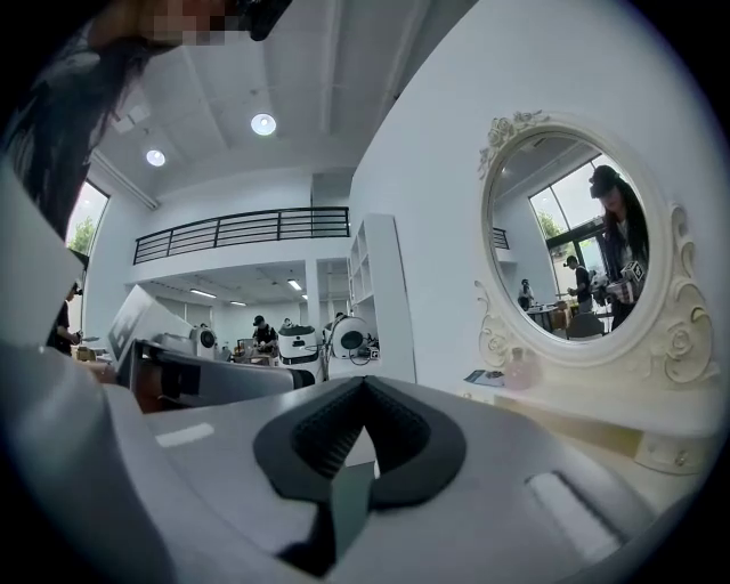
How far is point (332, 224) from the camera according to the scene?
380.7 centimetres

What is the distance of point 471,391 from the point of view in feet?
1.414

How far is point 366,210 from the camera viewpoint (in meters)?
2.209

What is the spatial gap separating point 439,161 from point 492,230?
1.508 ft

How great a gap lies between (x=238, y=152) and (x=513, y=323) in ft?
20.250

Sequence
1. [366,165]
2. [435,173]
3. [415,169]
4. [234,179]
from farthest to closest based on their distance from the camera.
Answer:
[234,179] > [366,165] > [415,169] > [435,173]

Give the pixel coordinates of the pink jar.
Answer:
(519, 368)

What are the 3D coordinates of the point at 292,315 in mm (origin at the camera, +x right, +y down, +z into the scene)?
(-2775, 977, 6200)

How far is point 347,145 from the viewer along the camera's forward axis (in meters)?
3.784

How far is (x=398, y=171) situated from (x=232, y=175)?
4905 millimetres

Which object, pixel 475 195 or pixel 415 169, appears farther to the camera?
pixel 415 169

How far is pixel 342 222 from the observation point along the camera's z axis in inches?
150.78

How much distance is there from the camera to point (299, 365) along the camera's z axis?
2.138m

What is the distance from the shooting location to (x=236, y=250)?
3.141 meters

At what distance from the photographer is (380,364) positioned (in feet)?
3.681

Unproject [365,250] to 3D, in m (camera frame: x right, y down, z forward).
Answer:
(-0.001, -0.342, 1.467)

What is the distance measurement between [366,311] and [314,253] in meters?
2.158

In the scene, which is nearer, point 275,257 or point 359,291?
point 359,291
